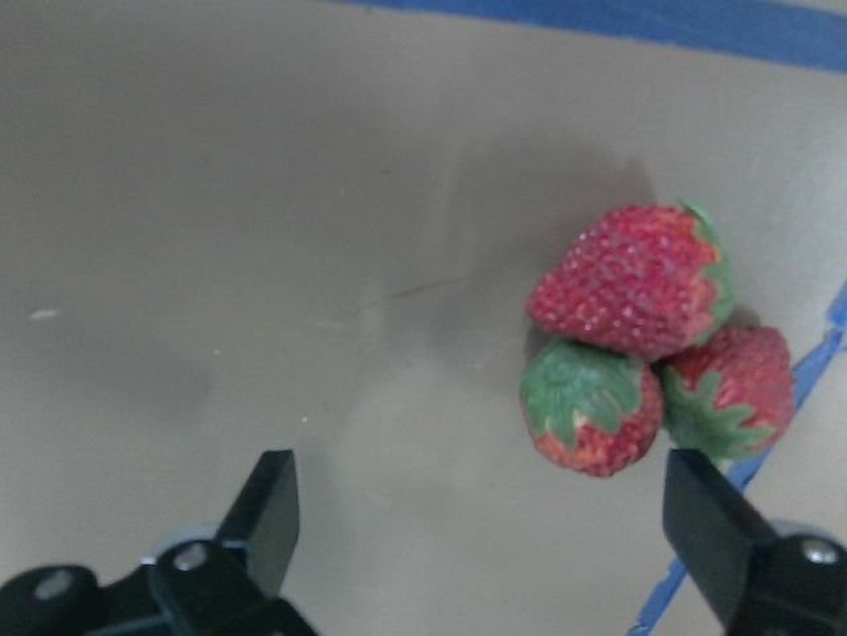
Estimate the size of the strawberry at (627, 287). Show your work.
Real span ≈ 3.9 cm
Endpoints: (535, 320), (723, 253)
Apparent span = √((723 − 535)² + (320 − 253)²) = 200 px
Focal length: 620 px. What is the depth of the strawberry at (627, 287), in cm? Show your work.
Distance = focal length × real span ÷ apparent span = 620 × 3.9 ÷ 200 = 12.1 cm
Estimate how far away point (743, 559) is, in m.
0.108
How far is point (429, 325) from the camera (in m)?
0.144
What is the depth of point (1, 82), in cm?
10.5
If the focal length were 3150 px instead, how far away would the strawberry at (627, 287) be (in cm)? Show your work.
Distance = focal length × real span ÷ apparent span = 3150 × 3.9 ÷ 200 = 61.4 cm
